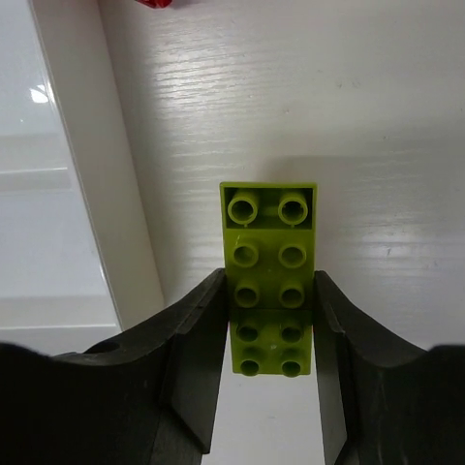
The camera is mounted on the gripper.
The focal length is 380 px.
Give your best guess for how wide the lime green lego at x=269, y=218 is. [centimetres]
3.0 cm.
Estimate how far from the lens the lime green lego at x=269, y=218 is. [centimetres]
13.0 cm.
